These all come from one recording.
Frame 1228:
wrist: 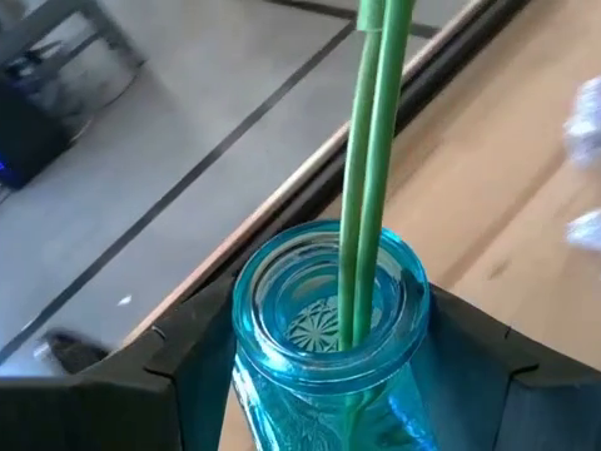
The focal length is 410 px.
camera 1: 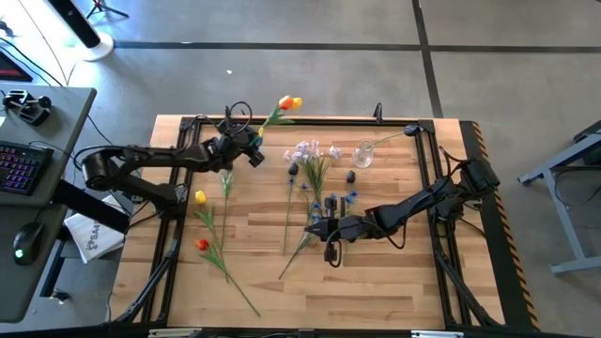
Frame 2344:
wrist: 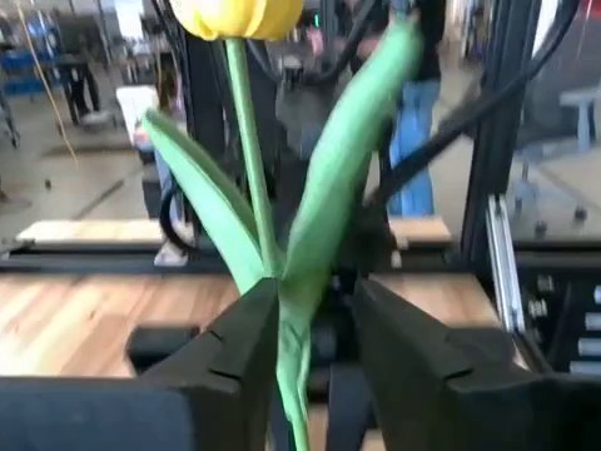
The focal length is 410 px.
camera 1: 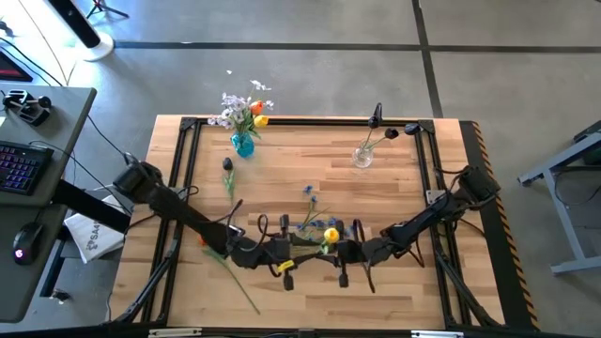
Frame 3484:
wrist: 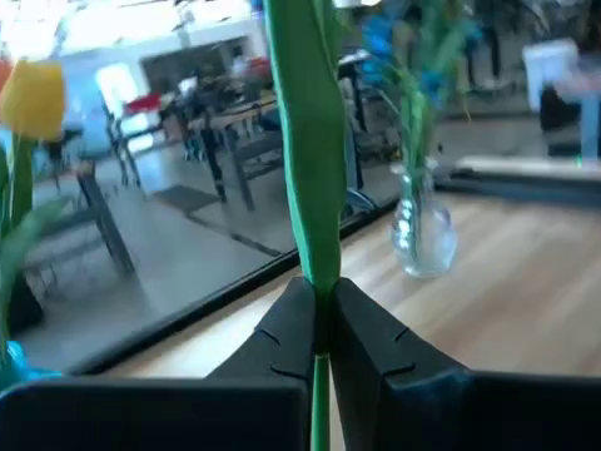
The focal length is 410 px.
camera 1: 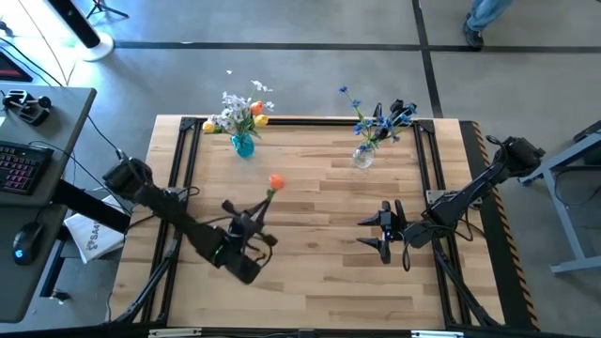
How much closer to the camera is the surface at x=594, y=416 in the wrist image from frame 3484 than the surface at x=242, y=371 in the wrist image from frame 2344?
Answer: 2 cm.
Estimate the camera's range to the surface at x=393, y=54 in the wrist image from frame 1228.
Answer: 7 cm.
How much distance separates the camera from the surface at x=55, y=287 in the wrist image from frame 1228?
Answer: 181 cm.
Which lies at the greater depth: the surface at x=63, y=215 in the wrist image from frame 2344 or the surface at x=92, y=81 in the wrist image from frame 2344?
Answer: The surface at x=92, y=81 in the wrist image from frame 2344.
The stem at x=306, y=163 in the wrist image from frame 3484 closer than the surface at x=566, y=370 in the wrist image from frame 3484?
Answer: Yes.
